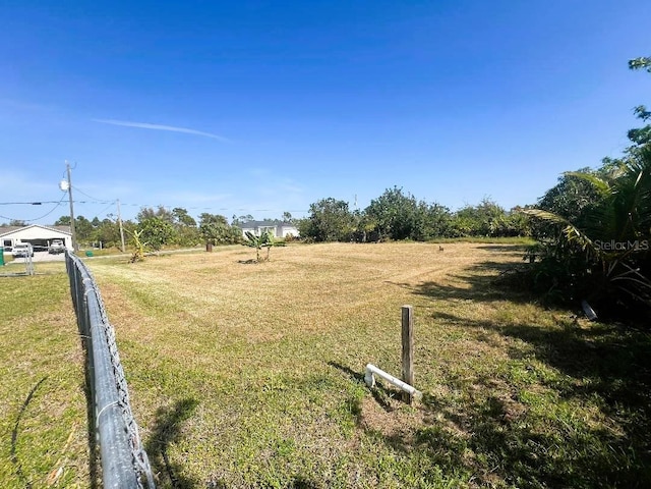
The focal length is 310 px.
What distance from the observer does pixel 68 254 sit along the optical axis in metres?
8.98

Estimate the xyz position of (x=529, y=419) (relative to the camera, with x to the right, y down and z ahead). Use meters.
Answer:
(1.96, 1.68, 3.01)

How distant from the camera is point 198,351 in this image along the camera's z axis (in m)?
4.88

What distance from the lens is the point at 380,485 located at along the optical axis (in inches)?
92.5

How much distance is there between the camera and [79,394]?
3.59m

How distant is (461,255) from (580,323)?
40.6 feet

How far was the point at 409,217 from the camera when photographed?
30.6m

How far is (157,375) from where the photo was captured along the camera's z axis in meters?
4.10

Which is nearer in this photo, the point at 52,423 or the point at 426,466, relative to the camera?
the point at 426,466

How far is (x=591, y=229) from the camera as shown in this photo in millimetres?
6320

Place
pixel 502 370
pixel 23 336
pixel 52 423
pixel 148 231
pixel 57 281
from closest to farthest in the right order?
pixel 52 423 → pixel 502 370 → pixel 23 336 → pixel 57 281 → pixel 148 231

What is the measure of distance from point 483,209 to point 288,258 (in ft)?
78.0

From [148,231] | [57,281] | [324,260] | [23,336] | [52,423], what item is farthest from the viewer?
[148,231]

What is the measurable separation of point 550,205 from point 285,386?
22.6 meters

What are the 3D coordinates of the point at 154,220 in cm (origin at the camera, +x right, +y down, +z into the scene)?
(-1727, -241, 3148)

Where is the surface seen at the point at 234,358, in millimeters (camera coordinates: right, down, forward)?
(-1350, 1682, 4633)

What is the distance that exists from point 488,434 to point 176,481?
105 inches

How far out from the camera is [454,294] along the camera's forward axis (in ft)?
26.6

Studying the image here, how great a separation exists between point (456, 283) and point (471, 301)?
2.24 meters

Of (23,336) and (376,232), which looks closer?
(23,336)

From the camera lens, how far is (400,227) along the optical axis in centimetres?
3133

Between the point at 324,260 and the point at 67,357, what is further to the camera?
the point at 324,260

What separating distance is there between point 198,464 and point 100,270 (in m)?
15.8
